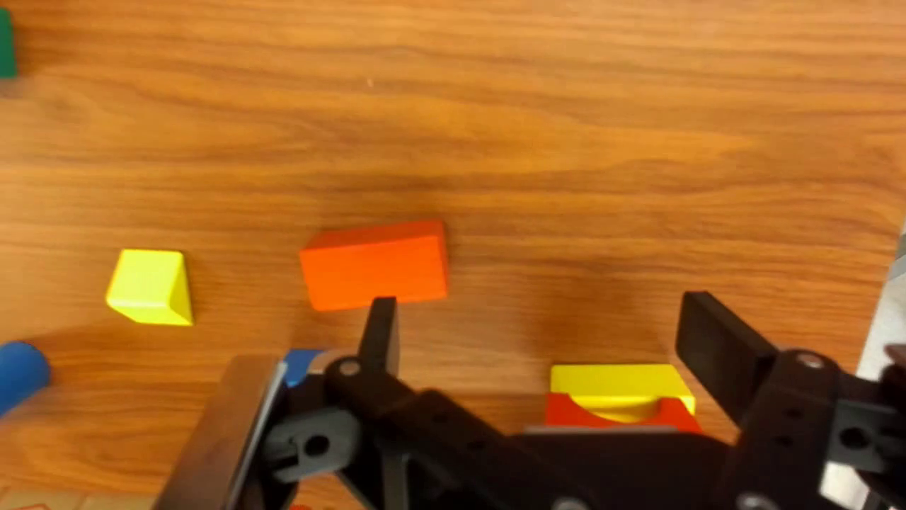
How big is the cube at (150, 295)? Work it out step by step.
Actual size ≈ 3.7 cm
Edge pixels: (149, 323), (152, 250)
Size in pixels = √((152 − 149)² + (323 − 250)²) = 73 px
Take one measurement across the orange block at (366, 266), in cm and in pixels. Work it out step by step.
Actual size ≈ 6.2 cm
Edge pixels: (303, 273), (446, 258)
Size in pixels = √((446 − 303)² + (273 − 258)²) = 144 px
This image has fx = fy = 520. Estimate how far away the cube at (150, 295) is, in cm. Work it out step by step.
Depth = focal length × actual size ÷ size in pixels = 520 × 3.7 ÷ 73 = 26.4 cm
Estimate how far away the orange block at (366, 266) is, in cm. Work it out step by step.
Depth = focal length × actual size ÷ size in pixels = 520 × 6.2 ÷ 144 = 22.4 cm
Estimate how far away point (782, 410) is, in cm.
9.2
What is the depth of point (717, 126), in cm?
22.5
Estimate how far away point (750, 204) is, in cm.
23.6
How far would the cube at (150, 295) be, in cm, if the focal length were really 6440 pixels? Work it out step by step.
Depth = focal length × actual size ÷ size in pixels = 6440 × 3.7 ÷ 73 = 326.4 cm
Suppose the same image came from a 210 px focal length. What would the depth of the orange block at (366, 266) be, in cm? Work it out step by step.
Depth = focal length × actual size ÷ size in pixels = 210 × 6.2 ÷ 144 = 9.0 cm
